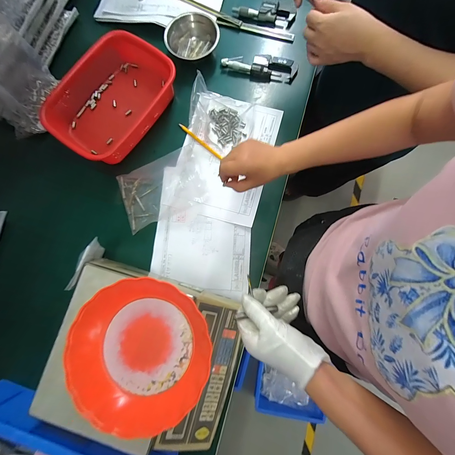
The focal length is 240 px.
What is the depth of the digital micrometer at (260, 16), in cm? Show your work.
Opposite edges: (232, 8), (295, 19)
True size: about 15.7 cm
Apparent size = sqrt((295 - 232)^2 + (19 - 8)^2) = 64 px
Distance from the camera = focal length * true size / apparent size = 240 * 15.7 / 64 = 58.9 cm
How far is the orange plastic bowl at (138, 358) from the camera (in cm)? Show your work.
Opposite edges: (138, 277), (138, 438)
True size: about 25.4 cm
Apparent size = 438 - 277 = 161 px
Distance from the camera = focal length * true size / apparent size = 240 * 25.4 / 161 = 37.9 cm
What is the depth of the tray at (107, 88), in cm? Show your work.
Opposite edges: (153, 45), (69, 148)
True size: about 31.0 cm
Apparent size = sqrt((153 - 69)^2 + (148 - 45)^2) = 133 px
Distance from the camera = focal length * true size / apparent size = 240 * 31.0 / 133 = 55.9 cm
